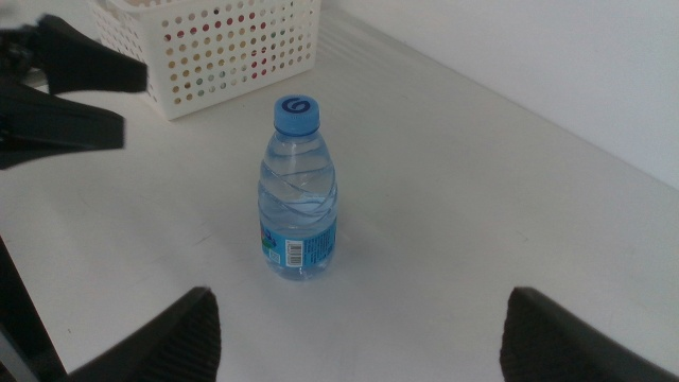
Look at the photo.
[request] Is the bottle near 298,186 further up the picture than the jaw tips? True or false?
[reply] True.
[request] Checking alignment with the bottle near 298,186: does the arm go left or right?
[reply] Left.
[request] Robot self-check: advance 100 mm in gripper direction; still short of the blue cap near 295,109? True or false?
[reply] True.
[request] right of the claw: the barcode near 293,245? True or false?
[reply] False.
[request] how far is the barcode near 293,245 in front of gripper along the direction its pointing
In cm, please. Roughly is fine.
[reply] 24 cm.
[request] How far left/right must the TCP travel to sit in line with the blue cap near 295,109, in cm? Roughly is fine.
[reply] 4 cm left.
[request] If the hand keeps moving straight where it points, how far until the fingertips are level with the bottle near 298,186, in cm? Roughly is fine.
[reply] 23 cm.
